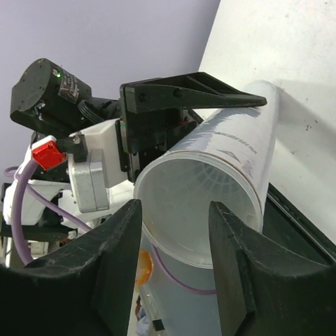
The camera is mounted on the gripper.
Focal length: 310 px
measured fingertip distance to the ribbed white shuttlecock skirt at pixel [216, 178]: 6.8cm
